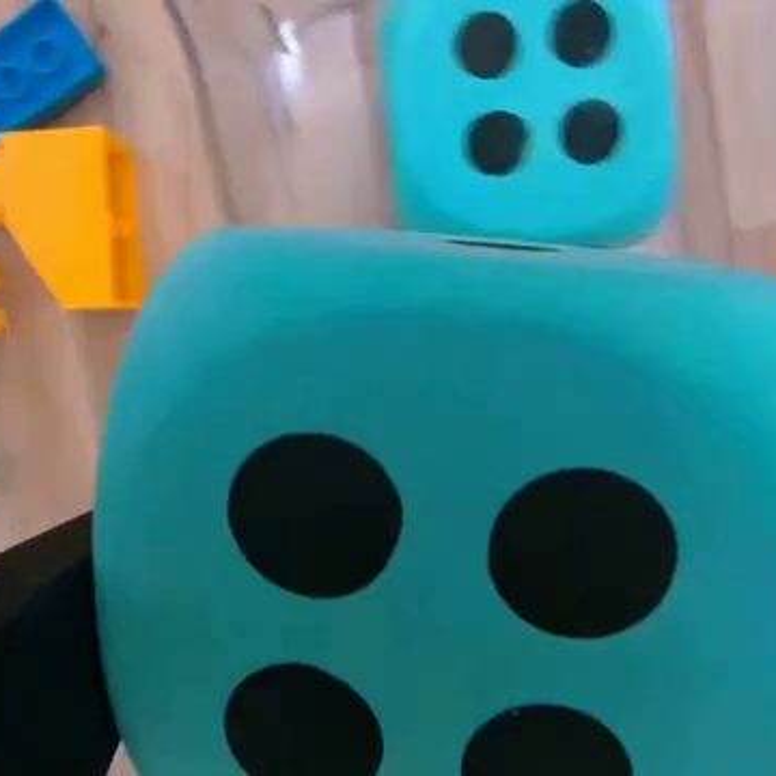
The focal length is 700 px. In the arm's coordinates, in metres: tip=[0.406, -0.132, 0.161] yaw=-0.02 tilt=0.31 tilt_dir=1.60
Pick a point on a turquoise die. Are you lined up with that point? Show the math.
Turquoise die: pixel (481, 518)
Going straight down, the gripper lands at: (452, 510)
Gap right in the picture ≈ 0.000 m
Gap up in the picture ≈ 0.009 m
Picture right, in the arm's axes = (cos(yaw), sin(yaw)) = (cos(-0.02), sin(-0.02)) = (1.000, -0.020)
Picture up, in the arm's axes = (-sin(yaw), cos(yaw)) = (0.020, 1.000)
Move = gap right * picture right + gap up * picture up = 0.000 * (1.000, -0.020) + 0.009 * (0.020, 1.000) = (0.000, 0.009) m
Goal = tip + move = (0.406, -0.132) + (0.000, 0.009) = (0.406, -0.123) m
Distance to move = sqrt(0.000^2 + 0.009^2) = 0.009 m
Lined up (within 0.02 m)? 0.009 < 0.02, so yes
